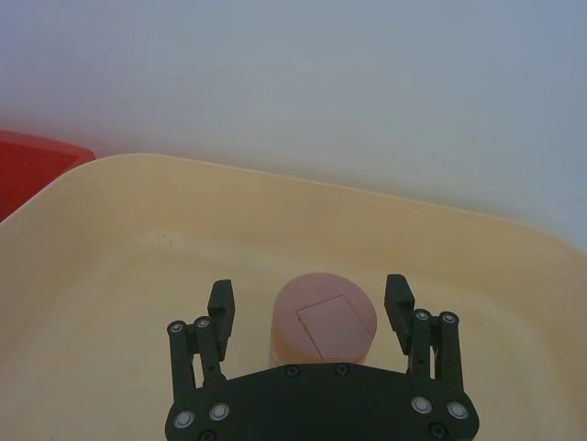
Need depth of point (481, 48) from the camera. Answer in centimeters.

approx. 19.9 centimeters

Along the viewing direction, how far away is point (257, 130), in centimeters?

approx. 27.0 centimeters

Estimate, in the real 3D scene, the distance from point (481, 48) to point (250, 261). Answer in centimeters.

approx. 20.4 centimeters

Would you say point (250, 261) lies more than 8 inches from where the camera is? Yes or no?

yes

